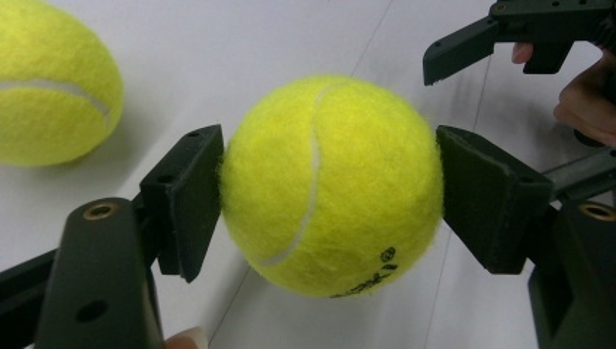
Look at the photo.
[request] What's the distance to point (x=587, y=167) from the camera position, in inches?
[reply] Around 4.8in.
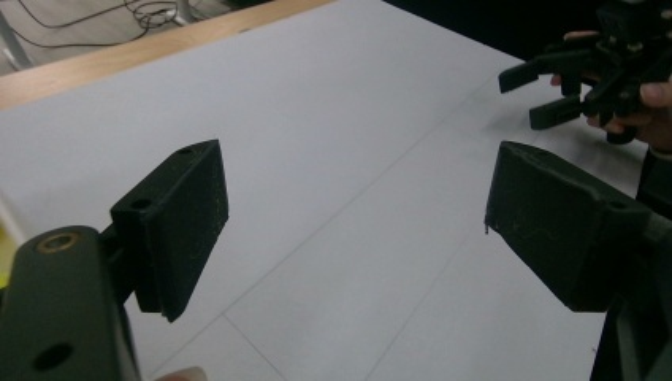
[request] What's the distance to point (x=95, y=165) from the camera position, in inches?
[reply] Around 11.2in.
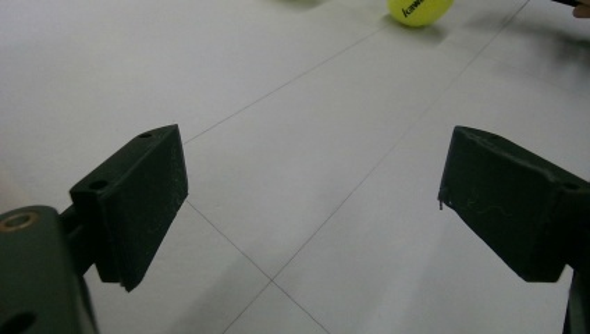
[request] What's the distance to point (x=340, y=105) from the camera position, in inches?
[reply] Around 8.5in.
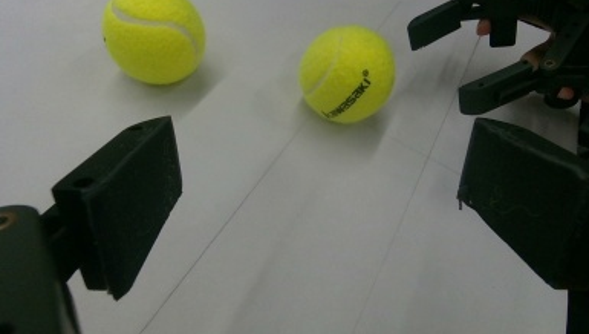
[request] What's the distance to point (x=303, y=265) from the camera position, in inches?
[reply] Around 7.6in.
